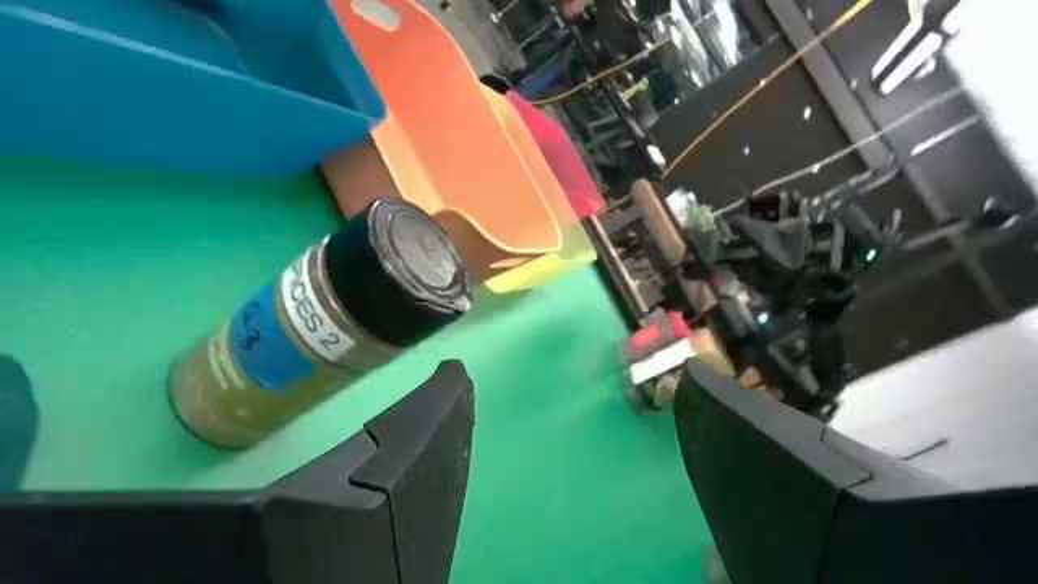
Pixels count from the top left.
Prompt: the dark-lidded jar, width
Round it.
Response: Around 4 cm across.

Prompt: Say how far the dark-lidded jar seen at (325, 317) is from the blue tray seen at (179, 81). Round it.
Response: About 11 cm, straight-line.

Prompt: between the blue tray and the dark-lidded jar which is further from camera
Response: That would be the blue tray.

